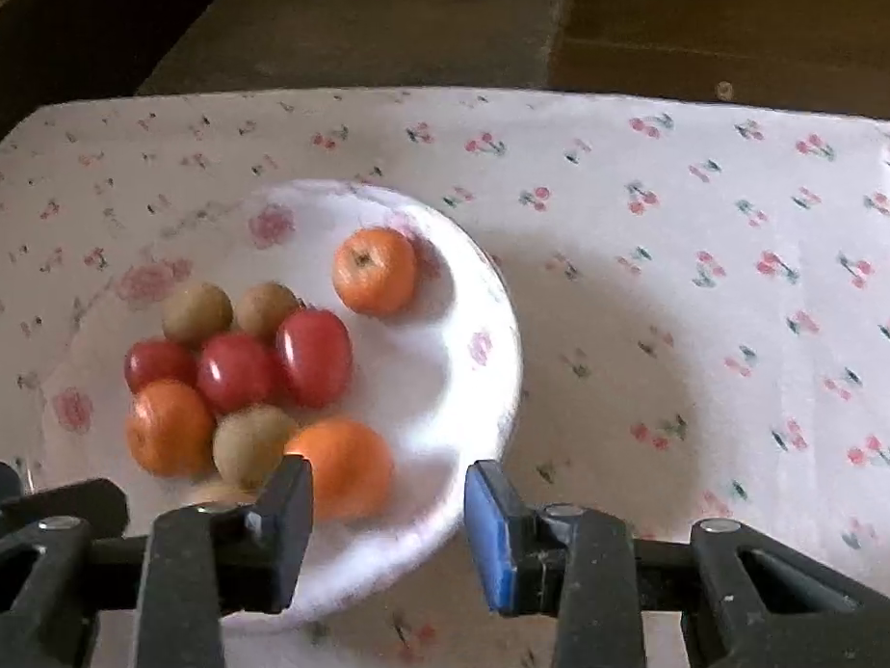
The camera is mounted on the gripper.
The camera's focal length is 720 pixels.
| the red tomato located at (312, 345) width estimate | 1.0 inches. |
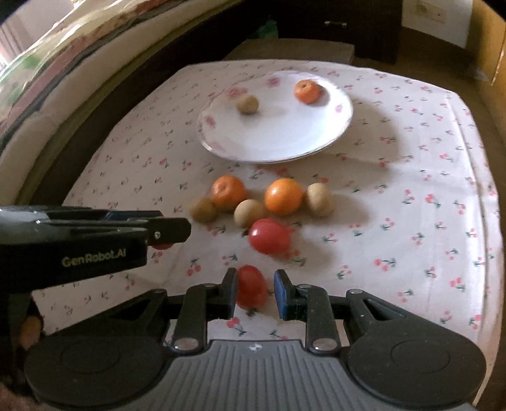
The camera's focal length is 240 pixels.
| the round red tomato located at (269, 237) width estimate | 1.3 inches. |
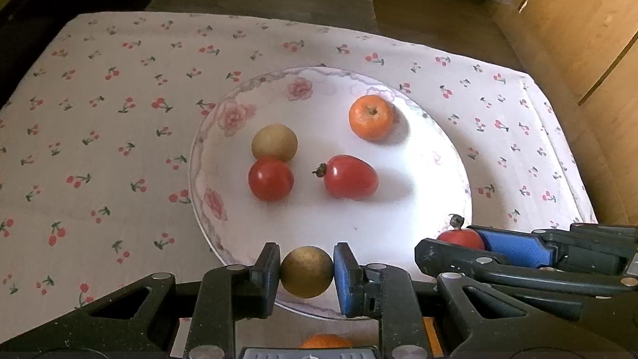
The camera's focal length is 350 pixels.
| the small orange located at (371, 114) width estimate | 1.3 inches. |
